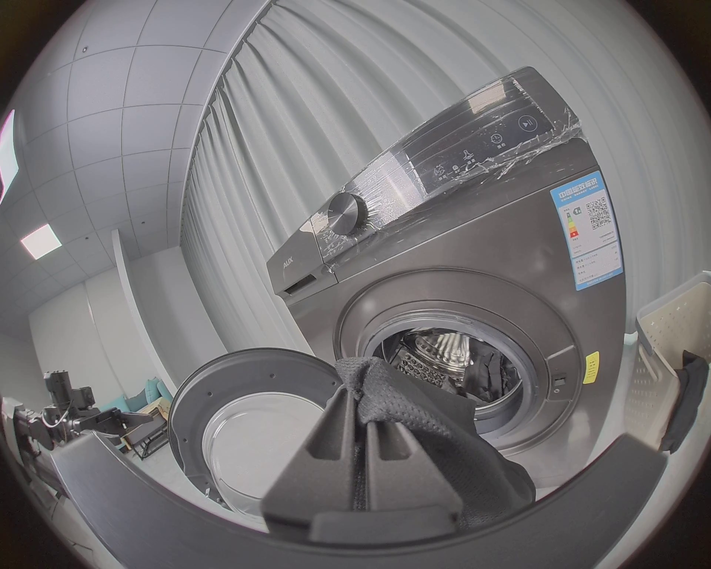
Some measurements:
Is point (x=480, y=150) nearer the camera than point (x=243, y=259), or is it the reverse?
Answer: point (x=480, y=150)
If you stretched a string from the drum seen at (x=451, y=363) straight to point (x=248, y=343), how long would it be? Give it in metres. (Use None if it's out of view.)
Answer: 2.382
